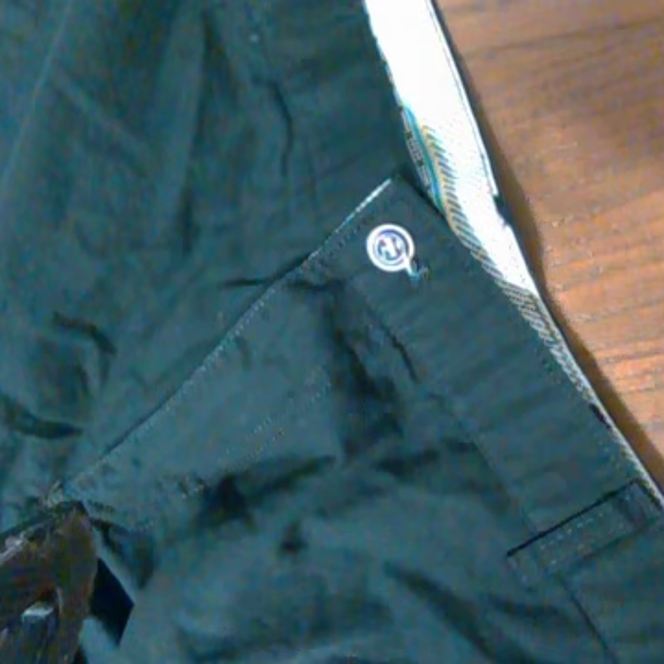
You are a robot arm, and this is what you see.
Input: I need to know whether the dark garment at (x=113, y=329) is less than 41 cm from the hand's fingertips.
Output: yep
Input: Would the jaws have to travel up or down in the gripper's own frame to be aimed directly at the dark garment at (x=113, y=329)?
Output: down
